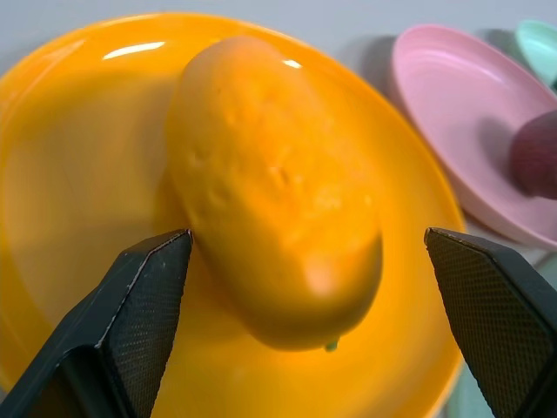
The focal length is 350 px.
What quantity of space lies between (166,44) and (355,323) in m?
0.15

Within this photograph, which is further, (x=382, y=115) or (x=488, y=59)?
(x=488, y=59)

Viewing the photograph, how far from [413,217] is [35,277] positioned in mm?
161

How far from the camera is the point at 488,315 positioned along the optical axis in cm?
7.3

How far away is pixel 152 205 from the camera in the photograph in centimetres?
13.3

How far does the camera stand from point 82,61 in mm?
141

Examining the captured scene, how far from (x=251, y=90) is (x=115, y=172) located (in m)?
0.07

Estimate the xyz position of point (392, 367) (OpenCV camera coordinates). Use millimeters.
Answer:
(43, 60, 130)

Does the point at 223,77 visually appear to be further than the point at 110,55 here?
No

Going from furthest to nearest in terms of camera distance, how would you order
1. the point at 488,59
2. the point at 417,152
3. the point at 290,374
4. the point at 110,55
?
the point at 488,59 → the point at 417,152 → the point at 110,55 → the point at 290,374

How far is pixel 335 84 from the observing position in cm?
20.0

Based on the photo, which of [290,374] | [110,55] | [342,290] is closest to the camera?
[342,290]

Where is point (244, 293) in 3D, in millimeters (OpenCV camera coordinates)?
(-9, 21, 86)

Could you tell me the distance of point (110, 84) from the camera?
0.15 meters

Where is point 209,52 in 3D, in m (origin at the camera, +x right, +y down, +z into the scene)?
(-0.022, -0.048, 0.104)

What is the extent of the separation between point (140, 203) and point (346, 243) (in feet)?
0.27

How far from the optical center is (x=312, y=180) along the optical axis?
0.299 feet

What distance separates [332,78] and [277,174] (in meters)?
0.14

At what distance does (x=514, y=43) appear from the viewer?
0.32 meters

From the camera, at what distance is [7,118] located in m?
0.12

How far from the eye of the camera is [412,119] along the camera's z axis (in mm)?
203

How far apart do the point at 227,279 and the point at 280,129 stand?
4.2 cm

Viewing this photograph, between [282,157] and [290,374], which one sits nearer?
[282,157]
